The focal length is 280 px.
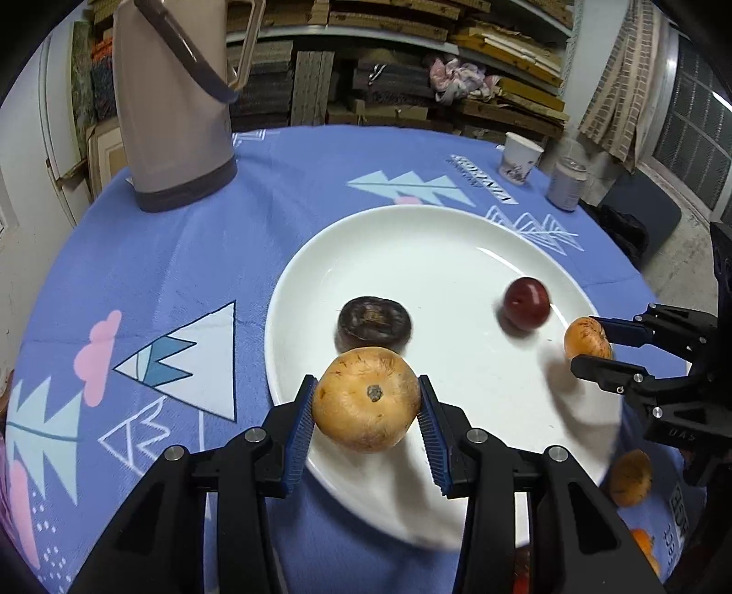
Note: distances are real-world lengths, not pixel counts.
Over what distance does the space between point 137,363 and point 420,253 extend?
24.2cm

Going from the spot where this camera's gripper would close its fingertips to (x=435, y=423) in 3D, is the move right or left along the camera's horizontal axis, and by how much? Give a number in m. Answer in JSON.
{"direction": "right", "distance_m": 0.023}

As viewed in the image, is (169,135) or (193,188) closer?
(169,135)

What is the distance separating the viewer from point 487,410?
6.15 inches

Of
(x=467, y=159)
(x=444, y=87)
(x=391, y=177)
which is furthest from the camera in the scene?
(x=444, y=87)

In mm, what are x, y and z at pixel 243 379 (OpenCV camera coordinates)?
(-76, 42, 159)

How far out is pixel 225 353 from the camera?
16.8 centimetres

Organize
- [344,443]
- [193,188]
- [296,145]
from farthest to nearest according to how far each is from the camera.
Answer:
[296,145], [193,188], [344,443]

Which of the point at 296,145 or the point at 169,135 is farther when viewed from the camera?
the point at 296,145

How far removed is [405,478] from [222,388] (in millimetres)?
118

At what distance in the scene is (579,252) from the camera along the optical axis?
0.311 meters

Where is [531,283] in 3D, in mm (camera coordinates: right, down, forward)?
(119, -20, 178)

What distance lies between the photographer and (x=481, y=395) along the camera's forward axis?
163 millimetres

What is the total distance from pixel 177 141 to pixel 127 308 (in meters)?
0.192

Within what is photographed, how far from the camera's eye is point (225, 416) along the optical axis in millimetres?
142

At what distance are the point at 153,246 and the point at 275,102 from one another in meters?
1.120

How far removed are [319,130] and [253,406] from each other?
1.636ft

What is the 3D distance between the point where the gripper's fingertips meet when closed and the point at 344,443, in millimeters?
37

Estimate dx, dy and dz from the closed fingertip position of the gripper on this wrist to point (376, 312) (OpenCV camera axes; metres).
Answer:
(0.006, -0.034, 0.032)

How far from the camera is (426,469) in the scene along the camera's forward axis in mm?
131

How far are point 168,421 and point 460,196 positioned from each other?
39.3 centimetres

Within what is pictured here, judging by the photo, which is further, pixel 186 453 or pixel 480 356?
pixel 480 356

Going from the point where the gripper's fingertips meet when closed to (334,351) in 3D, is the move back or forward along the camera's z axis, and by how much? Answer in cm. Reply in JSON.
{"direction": "forward", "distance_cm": 3.6}

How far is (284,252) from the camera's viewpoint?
233 mm

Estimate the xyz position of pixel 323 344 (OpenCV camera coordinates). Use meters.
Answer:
(-0.026, 0.020, 0.165)

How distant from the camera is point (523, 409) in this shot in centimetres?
15.8

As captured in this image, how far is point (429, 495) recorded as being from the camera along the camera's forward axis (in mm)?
118
